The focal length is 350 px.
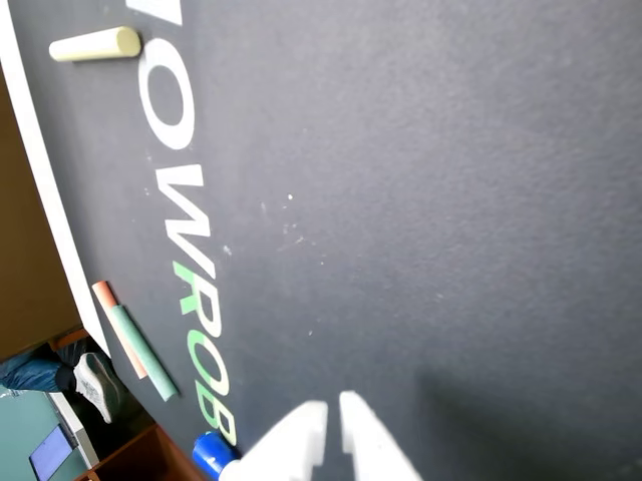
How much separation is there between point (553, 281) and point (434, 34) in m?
0.051

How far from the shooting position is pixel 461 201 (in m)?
0.072

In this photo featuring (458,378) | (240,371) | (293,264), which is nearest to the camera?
(458,378)

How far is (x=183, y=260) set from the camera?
0.170 metres

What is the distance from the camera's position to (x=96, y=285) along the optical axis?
26.9 cm

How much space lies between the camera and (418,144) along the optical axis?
7.4 cm

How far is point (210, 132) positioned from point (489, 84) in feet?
0.299

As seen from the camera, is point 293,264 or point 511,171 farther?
point 293,264

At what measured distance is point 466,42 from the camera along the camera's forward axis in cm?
6.2

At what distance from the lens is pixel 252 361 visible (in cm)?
15.6

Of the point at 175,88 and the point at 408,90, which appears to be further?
the point at 175,88

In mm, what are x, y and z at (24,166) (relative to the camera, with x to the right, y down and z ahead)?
(-333, -89, 391)

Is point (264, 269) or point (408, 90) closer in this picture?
point (408, 90)

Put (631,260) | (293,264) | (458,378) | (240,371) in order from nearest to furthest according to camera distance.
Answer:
(631,260) → (458,378) → (293,264) → (240,371)

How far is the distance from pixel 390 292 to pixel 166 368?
0.704ft

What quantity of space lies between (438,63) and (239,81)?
0.061 meters

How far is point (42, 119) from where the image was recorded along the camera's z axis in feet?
0.820

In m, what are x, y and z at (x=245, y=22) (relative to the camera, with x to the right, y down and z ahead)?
(-0.020, -0.061, 0.095)

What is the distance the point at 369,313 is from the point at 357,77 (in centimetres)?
6.1

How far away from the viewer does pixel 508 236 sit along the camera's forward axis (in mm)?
68

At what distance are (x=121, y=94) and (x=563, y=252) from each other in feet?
0.574

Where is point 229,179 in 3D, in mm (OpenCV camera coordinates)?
(-32, -23, 123)

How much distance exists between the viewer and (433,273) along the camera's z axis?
8.1cm
